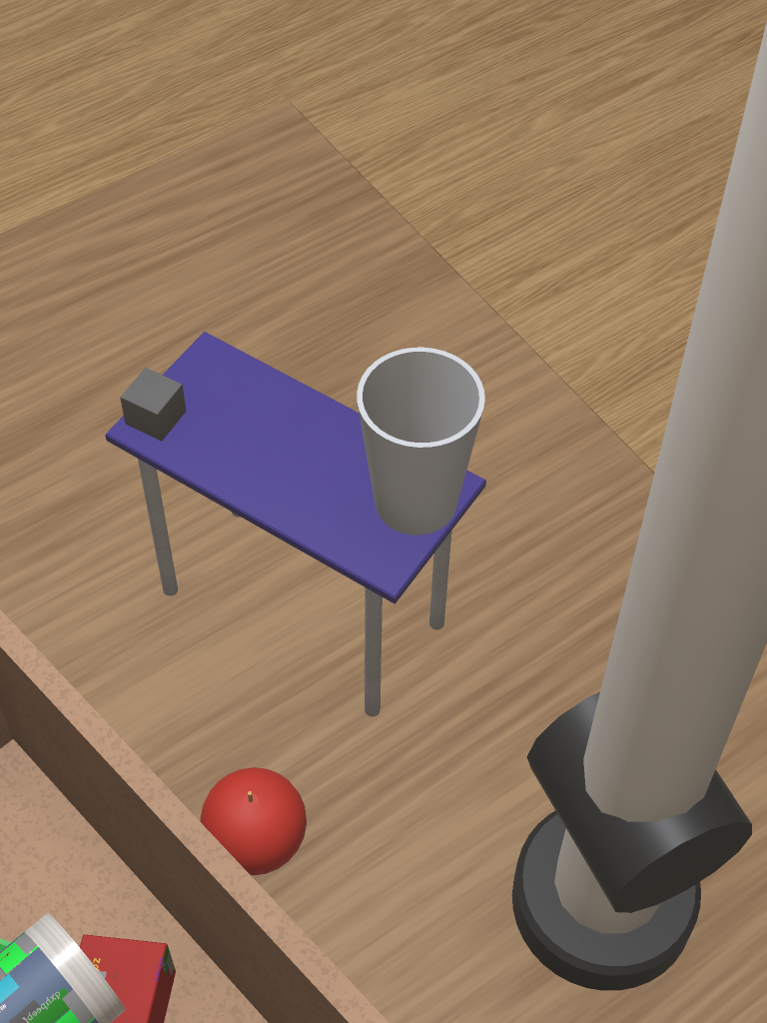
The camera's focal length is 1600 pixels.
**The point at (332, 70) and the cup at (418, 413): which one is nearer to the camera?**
cup at (418, 413)

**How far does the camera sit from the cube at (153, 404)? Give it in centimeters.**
93.8

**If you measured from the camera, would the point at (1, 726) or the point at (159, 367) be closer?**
point at (1, 726)

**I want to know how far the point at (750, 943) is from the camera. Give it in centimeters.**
96.0

